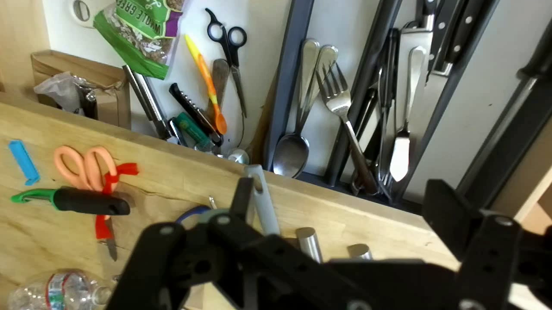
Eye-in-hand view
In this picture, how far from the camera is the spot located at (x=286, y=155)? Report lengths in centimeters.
51.8

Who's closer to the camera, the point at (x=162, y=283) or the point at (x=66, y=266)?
point at (x=162, y=283)

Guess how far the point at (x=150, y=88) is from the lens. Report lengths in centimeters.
51.8

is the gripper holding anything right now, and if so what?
nothing that I can see

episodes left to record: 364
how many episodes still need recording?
364 episodes

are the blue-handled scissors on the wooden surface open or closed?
The scissors on the wooden surface don't have blue handles, they're orange.

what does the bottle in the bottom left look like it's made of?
It looks like clear plastic.

